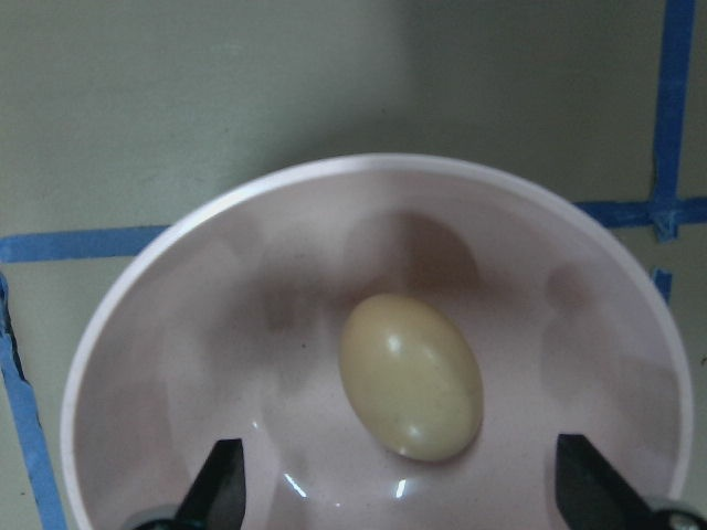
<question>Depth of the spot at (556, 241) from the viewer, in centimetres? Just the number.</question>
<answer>12.1</answer>
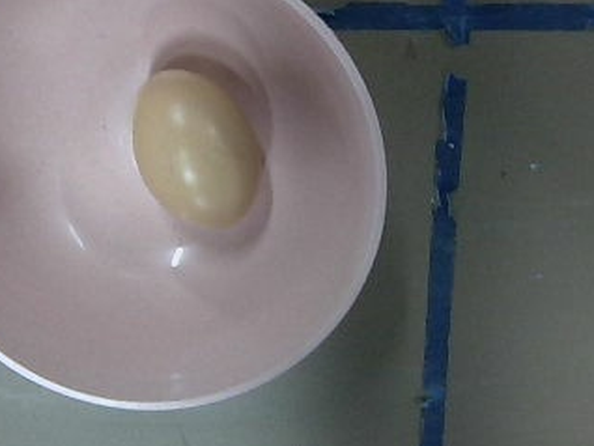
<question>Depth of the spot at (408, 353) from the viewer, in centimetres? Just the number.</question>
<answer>35.9</answer>
